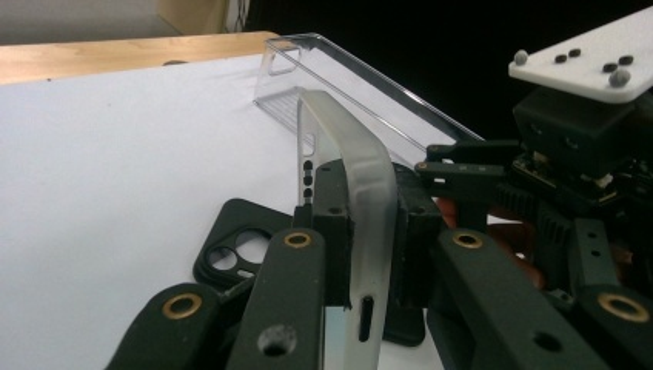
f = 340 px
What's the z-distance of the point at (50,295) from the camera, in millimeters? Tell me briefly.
The distance between the lens and the point at (50,295) is 180 mm.

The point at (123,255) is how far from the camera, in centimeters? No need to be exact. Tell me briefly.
Looking through the camera, the point at (123,255) is about 21 cm away.

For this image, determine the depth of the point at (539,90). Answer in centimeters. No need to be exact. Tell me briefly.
Measured from the camera, the point at (539,90) is 16 cm away.

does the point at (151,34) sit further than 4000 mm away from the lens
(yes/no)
No

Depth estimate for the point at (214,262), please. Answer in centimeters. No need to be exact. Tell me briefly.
Seen from the camera, the point at (214,262) lies at a depth of 22 cm.

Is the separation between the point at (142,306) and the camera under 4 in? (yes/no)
No

